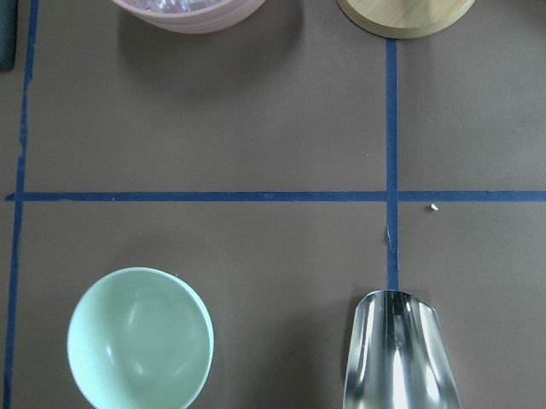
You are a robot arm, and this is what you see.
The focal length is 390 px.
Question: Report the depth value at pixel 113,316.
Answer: Around 38.9 cm.

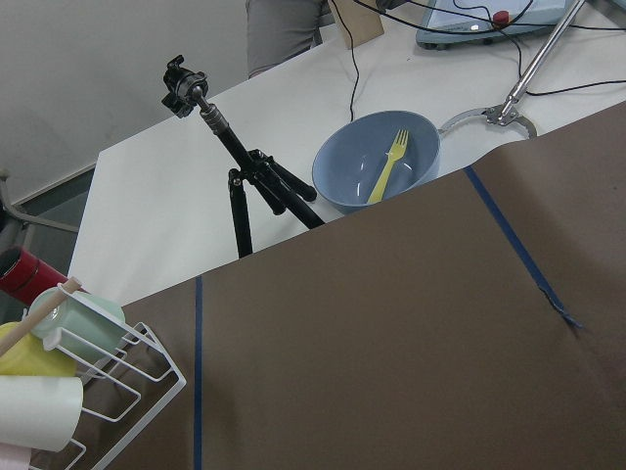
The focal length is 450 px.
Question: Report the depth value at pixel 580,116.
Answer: Around 69.7 cm.

